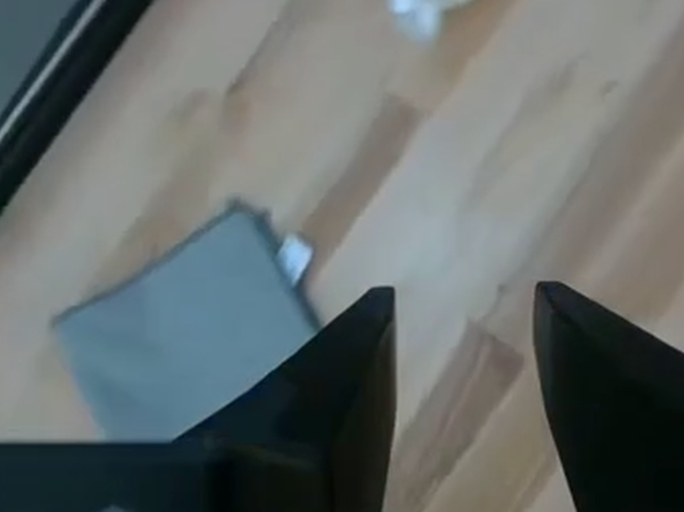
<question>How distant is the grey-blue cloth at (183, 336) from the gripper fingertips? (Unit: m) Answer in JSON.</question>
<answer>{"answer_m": 0.335}</answer>
